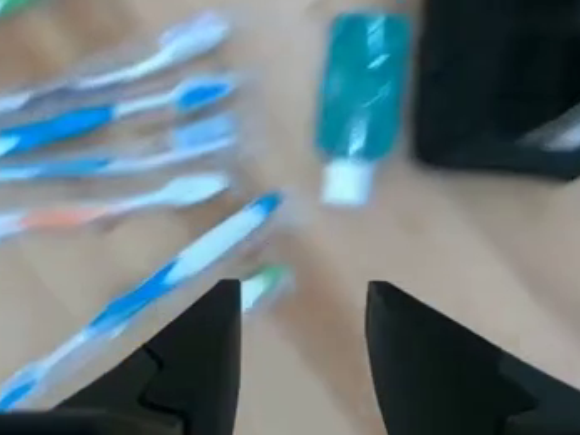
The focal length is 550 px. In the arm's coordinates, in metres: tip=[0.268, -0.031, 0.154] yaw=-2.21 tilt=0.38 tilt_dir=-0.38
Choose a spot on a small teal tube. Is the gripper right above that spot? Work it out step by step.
Small teal tube: at (361, 97)
Where the gripper would land: (307, 247)
Error right in the image ≈ 0.026 m
Error up in the image ≈ 0.073 m
Image right, in the arm's axes = (cos(yaw), sin(yaw)) = (cos(-2.21), sin(-2.21)) = (-0.597, -0.803)
Image up, in the arm's axes = (-sin(yaw), cos(yaw)) = (0.803, -0.597)
Move = error right × image right + error up × image up = 0.026 × (-0.597, -0.803) + 0.073 × (0.803, -0.597) = (0.043, -0.064) m
New position = tip + move = (0.268, -0.031) + (0.043, -0.064) = (0.311, -0.095) m
Distance to move = √(0.043² + (-0.064)²) = 0.077 m
Lined up (within 0.02 m)? 0.077 ≥ 0.02, so no
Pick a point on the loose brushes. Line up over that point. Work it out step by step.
Loose brushes: at (61, 129)
Where the gripper would land: (307, 247)
Error right in the image ≈ -0.125 m
Error up in the image ≈ 0.059 m
Image right, in the arm's axes = (cos(yaw), sin(yaw)) = (cos(-2.21), sin(-2.21)) = (-0.597, -0.803)
Image up, in the arm's axes = (-sin(yaw), cos(yaw)) = (0.803, -0.597)
Move = error right × image right + error up × image up = -0.125 × (-0.597, -0.803) + 0.059 × (0.803, -0.597) = (0.122, 0.065) m
New position = tip + move = (0.268, -0.031) + (0.122, 0.065) = (0.390, 0.034) m
Distance to move = √(0.122² + 0.065²) = 0.138 m
Lined up before the move (within 0.02 m)? 0.138 ≥ 0.02, so no
